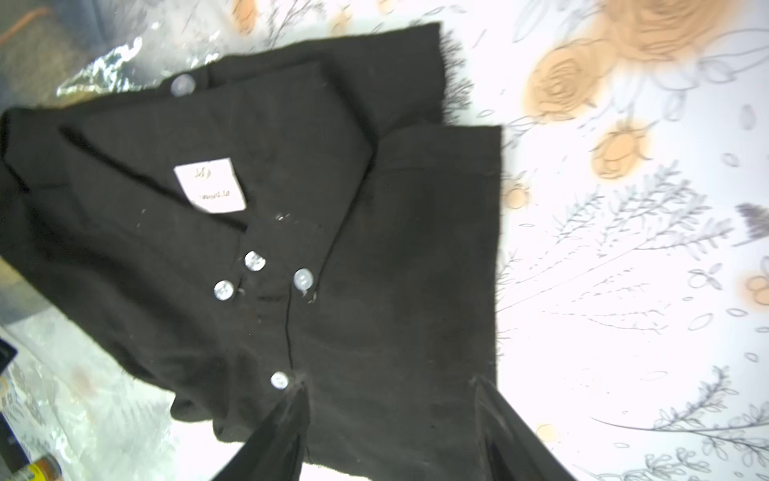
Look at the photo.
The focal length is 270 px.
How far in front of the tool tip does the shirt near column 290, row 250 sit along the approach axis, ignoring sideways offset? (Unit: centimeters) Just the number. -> 7.3
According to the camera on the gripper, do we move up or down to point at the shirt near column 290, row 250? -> up
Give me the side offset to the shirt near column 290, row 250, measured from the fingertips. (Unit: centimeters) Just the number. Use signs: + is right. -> -5.7
